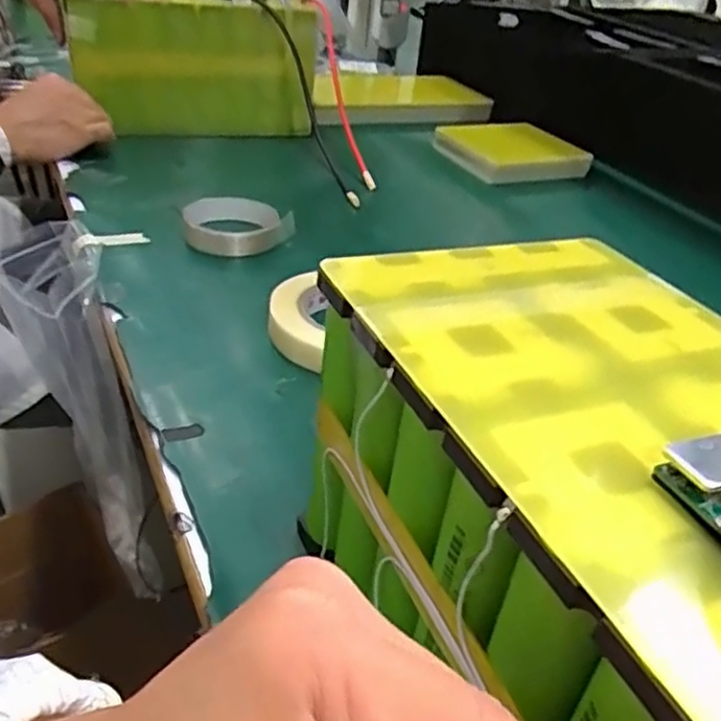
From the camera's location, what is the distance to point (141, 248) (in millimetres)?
619

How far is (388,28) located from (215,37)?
0.574 m

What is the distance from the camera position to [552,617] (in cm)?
18.4

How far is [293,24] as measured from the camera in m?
0.878

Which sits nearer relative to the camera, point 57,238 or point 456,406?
point 456,406

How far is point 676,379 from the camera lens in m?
0.245

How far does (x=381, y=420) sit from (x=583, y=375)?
6.9cm

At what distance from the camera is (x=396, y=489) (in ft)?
0.844

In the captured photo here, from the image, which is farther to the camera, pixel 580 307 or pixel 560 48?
pixel 560 48

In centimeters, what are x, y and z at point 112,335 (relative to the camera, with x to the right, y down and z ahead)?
(-16.9, -1.6, 49.1)

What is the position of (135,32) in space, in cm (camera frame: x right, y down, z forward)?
(-23.6, -34.2, 77.4)

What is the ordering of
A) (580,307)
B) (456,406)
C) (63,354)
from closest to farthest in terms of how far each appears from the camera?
(456,406) < (580,307) < (63,354)

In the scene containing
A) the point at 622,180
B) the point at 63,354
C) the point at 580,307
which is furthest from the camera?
the point at 622,180

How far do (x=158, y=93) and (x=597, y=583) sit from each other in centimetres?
85.0

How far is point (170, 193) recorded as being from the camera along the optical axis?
2.305ft

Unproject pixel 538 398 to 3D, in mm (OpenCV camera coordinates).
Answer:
(55, 12, 224)

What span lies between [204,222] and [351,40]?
83.9 centimetres

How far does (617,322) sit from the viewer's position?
0.274m

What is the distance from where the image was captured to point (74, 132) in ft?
2.446

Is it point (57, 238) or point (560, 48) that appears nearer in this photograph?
point (57, 238)

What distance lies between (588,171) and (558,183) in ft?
0.119

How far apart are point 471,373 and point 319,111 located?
2.645 feet

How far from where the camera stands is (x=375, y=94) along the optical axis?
4.108 ft
